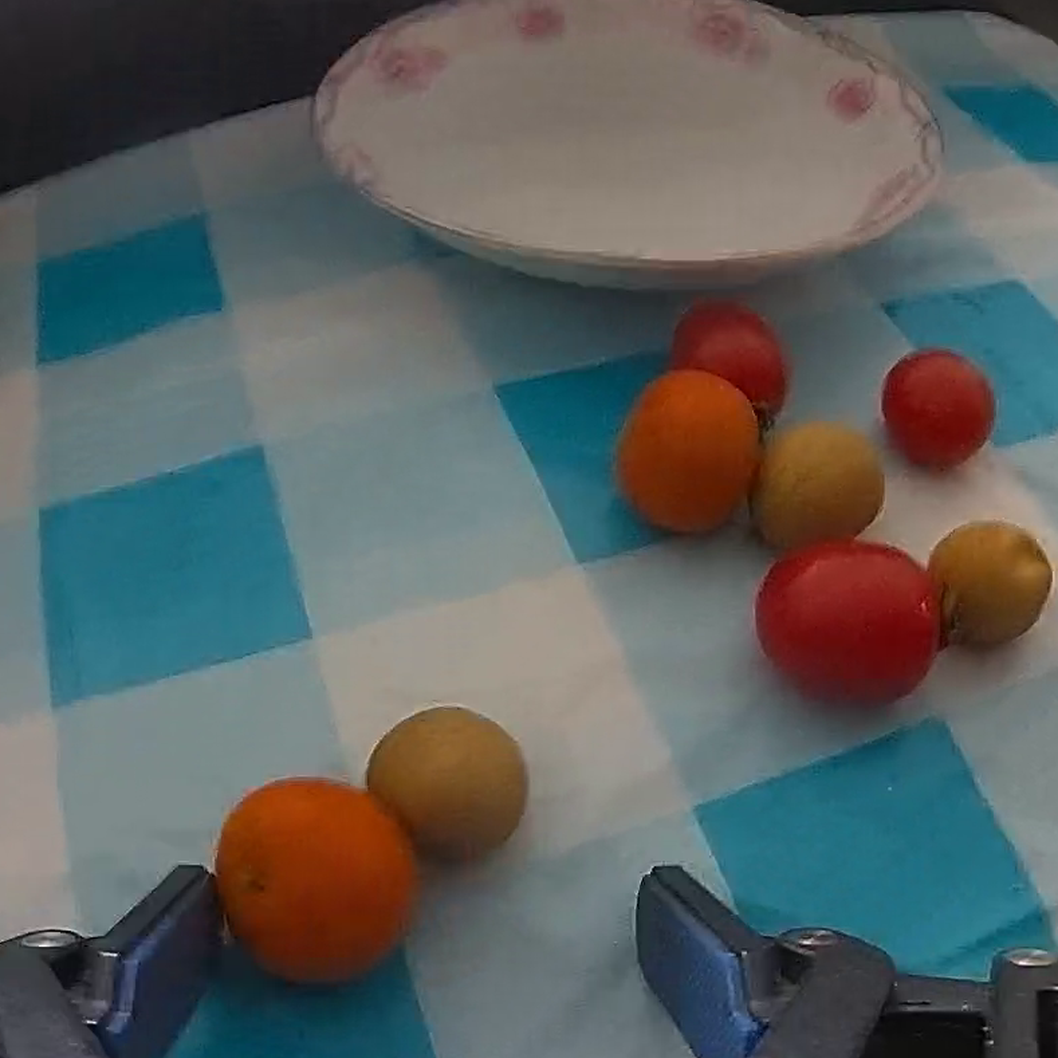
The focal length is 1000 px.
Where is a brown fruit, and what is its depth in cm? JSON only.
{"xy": [447, 783], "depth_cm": 15.8}
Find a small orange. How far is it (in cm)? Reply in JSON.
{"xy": [319, 877], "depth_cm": 14.0}
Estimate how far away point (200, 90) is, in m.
0.301
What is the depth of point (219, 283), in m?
0.268
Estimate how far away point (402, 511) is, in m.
0.216
